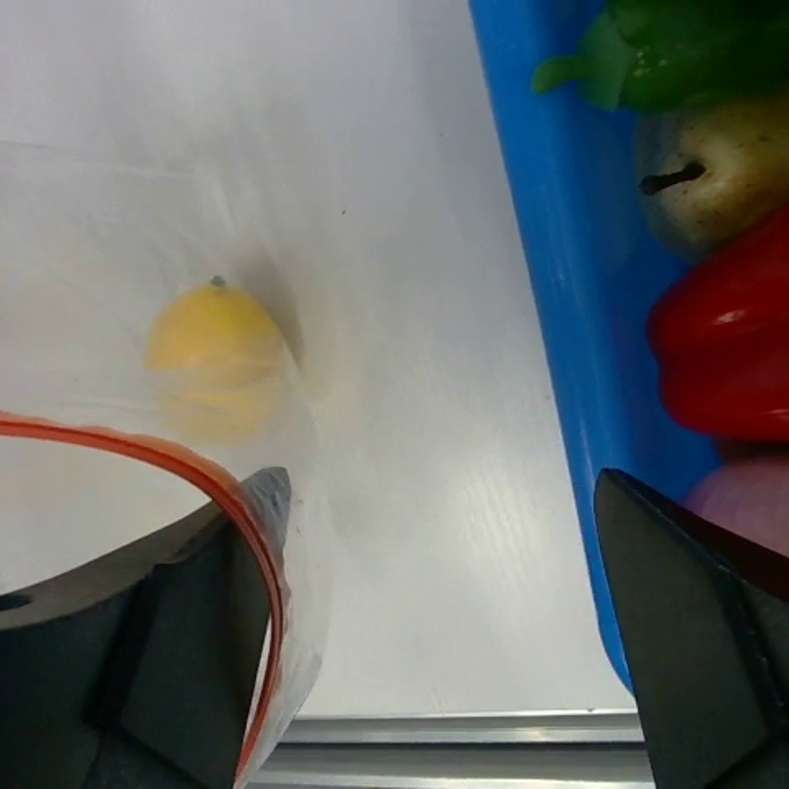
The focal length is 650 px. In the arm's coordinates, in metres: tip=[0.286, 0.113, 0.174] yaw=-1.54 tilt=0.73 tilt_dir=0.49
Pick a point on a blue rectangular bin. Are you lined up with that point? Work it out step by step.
Blue rectangular bin: at (556, 247)
Going straight down, the gripper lands at: (574, 367)
Error right in the picture: about 0.018 m, after correcting for the viewing angle (in raw pixels, the point is left of the landing spot)
Error up in the picture: about 0.053 m
Picture right, in the arm's axes = (cos(yaw), sin(yaw)) = (cos(-1.54), sin(-1.54)) = (0.031, -1.000)
Picture up, in the arm's axes = (-sin(yaw), cos(yaw)) = (1.000, 0.031)
Move = error right * picture right + error up * picture up = 0.018 * (0.031, -1.000) + 0.053 * (1.000, 0.031) = (0.054, -0.016) m
New position = tip + move = (0.286, 0.113) + (0.054, -0.016) = (0.340, 0.097) m
Length of the move = sqrt(0.054^2 + (-0.016)^2) = 0.056 m
Lined up (within 0.02 m)? 0.056 >= 0.02, so no
